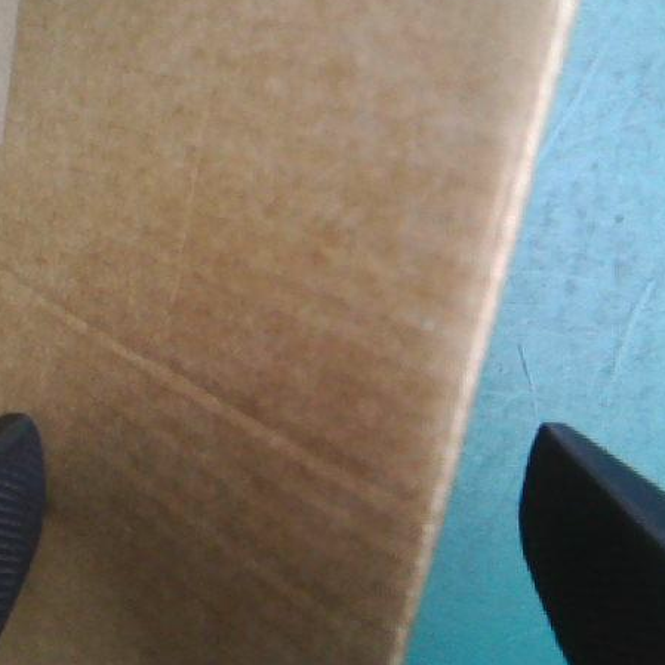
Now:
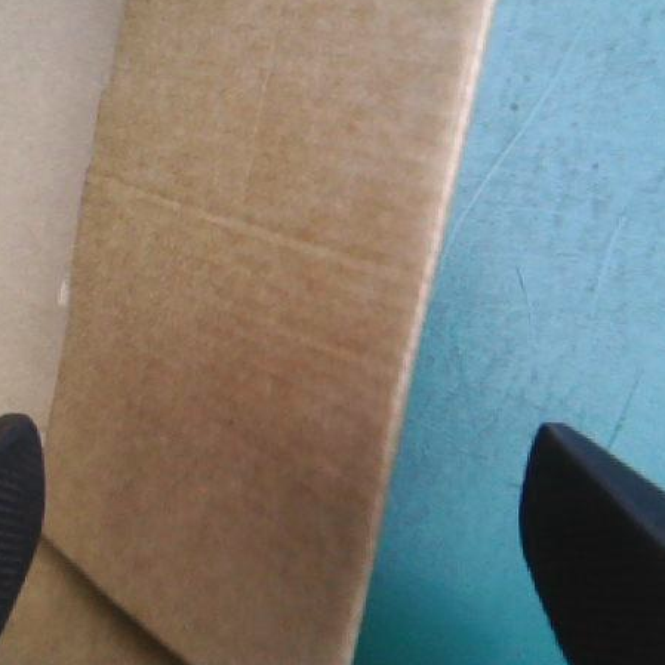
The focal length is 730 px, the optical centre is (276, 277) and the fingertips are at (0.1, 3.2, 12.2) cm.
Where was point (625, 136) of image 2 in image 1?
[658, 181]
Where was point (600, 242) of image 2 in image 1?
[622, 313]
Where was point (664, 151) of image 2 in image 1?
out of view
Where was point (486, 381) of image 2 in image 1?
[480, 483]
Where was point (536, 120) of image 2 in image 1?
[548, 160]
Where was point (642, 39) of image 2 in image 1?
out of view
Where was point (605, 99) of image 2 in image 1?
[634, 134]
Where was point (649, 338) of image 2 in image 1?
out of view
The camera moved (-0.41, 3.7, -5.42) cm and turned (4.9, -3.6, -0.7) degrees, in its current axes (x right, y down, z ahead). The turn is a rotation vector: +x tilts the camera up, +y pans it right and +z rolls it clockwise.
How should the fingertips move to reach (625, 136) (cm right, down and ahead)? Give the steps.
Same point in image 1: (658, 181)
Lens distortion: small
Corrected for the turn = (658, 181) rotated by (-4.9, 3.6, 0.7) degrees = (716, 247)
Disparity in y = 247 - 136 = 111 px
Pixels from centre = 247 - 277 = -30 px
Depth = (focal length · move down - pixels from centre · move ahead) / disparity = (730 · 3.7 - (-30) · (-5.42)) / 111 = (2701 - 162.6) / 111 = 2538.4 / 111 = 22.9 cm
Right of the camera = (x - centre x) · depth / focal length = (625 - 276) · 22.9 / 730 = 10.9 cm
Down from the camera = (y - centre y) · depth / focal length = (136 - 277) · 22.9 / 730 = -4.4 cm
Offset = (right, down, depth) - fingertips = (10.9, -4.4, 22.9) - (0.1, 3.2, 12.2) = (10.8, -7.6, 10.7) cm
Would the fingertips close on that exact spot? no
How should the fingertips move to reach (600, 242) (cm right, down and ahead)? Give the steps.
Same point in image 1: (622, 313)
Lens distortion: small
Corrected for the turn = (622, 313) rotated by (-4.9, 3.6, 0.7) degrees = (682, 383)
Disparity in y = 383 - 242 = 141 px
Pixels from centre = 383 - 277 = 106 px
Depth = (focal length · move down - pixels from centre · move ahead) / disparity = (730 · 3.7 - 106 · (-5.42)) / 141 = (2701 - (-574.52)) / 141 = 3275.52 / 141 = 23.2 cm
Right of the camera = (x - centre x) · depth / focal length = (600 - 276) · 23.2 / 730 = 10.3 cm
Down from the camera = (y - centre y) · depth / focal length = (242 - 277) · 23.2 / 730 = -1.1 cm
Offset = (right, down, depth) - fingertips = (10.3, -1.1, 23.2) - (0.1, 3.2, 12.2) = (10.2, -4.3, 11.0) cm
Would the fingertips close on that exact spot? no
